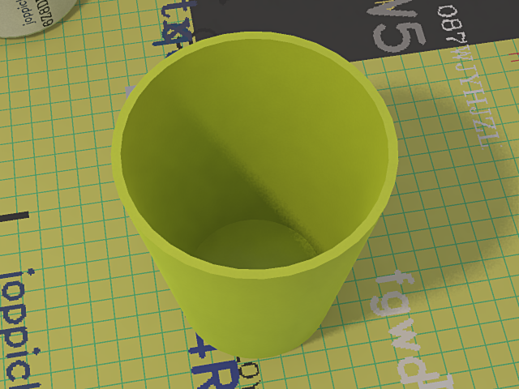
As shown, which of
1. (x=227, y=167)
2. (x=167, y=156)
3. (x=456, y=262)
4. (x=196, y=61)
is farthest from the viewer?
(x=456, y=262)

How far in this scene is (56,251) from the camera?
1.355 feet

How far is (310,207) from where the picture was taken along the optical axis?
0.393m

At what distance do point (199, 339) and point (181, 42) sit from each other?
14.6 centimetres

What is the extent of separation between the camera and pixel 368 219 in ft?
0.973

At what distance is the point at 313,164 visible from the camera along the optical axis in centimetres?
37.1

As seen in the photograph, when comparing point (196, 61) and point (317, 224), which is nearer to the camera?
point (196, 61)

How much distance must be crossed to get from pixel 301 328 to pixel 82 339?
0.092m

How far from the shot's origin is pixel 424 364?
391 millimetres

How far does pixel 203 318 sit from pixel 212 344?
0.134ft

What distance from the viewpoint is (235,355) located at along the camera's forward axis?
390 mm

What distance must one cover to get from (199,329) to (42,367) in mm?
66

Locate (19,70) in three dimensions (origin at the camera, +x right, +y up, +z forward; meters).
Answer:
(-0.110, 0.057, 0.456)

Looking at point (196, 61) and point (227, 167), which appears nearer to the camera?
point (196, 61)

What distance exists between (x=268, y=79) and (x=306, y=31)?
130mm

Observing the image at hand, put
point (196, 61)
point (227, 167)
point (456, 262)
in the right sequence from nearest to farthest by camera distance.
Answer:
point (196, 61) < point (227, 167) < point (456, 262)

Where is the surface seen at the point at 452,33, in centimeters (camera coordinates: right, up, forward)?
(9.1, 7.6, 46.6)

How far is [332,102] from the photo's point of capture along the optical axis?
339mm

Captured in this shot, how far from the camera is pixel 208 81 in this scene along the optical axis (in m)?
0.340

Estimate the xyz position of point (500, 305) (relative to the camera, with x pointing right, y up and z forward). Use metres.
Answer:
(0.098, -0.045, 0.402)

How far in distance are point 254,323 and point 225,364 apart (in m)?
0.058

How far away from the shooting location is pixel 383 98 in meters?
0.449
